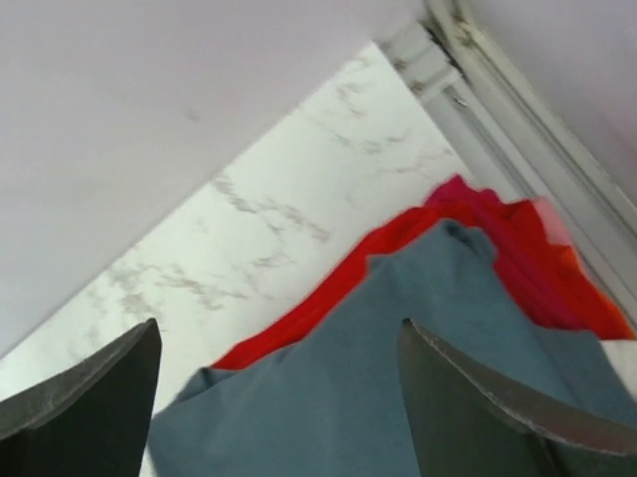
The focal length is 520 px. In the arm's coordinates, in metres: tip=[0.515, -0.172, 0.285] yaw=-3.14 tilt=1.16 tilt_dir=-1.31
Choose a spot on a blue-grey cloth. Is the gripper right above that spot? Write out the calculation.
Blue-grey cloth: at (284, 461)
Going straight down, the gripper lands at: (467, 364)
Offset right in the picture: about -0.077 m
Offset up in the picture: about -0.056 m
Picture right, in the arm's axes = (cos(yaw), sin(yaw)) = (cos(-3.14), sin(-3.14)) = (-1.000, -0.002)
Picture up, in the arm's axes = (-sin(yaw), cos(yaw)) = (0.002, -1.000)
Move = offset right * picture right + offset up * picture up = -0.077 * (-1.000, -0.002) + (-0.056) * (0.002, -1.000) = (0.077, 0.056) m
Target = tip + move = (0.515, -0.172) + (0.077, 0.056) = (0.592, -0.116) m
Length of the move = sqrt(0.077^2 + 0.056^2) = 0.095 m
Lined up (within 0.02 m)? 0.095 >= 0.02, so no
